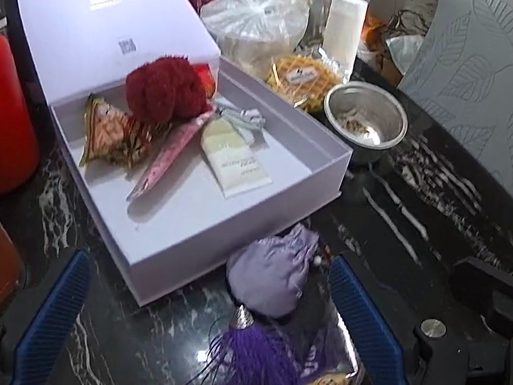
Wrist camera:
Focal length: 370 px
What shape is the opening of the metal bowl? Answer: Round
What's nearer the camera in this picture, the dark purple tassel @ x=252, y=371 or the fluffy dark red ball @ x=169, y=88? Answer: The closer one is the dark purple tassel.
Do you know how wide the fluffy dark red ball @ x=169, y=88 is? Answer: That'd be about 6.5 cm.
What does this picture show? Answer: An open pale box holding a few small items sits on a dark marbled surface, with a tasselled pouch in front of it and a gripper's blue-padded fingers at the bottom of the view.
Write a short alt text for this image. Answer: Open box of small items on a dark marbled surface, near a gripper.
